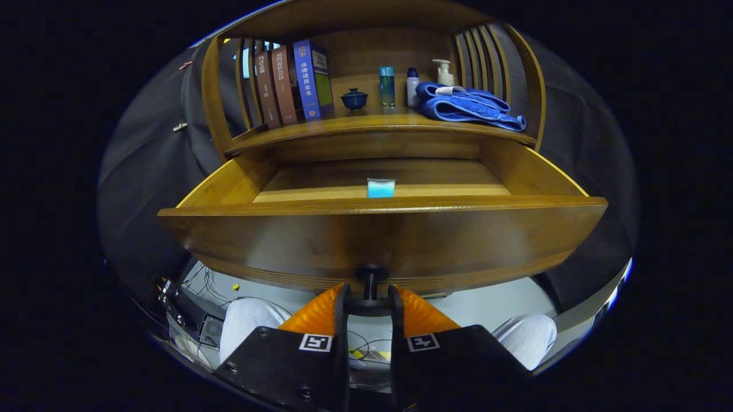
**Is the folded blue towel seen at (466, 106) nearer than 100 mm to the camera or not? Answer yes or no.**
No.

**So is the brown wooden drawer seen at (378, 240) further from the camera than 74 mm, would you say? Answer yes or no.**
Yes.

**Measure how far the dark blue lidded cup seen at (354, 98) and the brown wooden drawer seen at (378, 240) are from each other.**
~466 mm

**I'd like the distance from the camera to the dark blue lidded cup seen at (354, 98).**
The dark blue lidded cup seen at (354, 98) sits about 404 mm away.

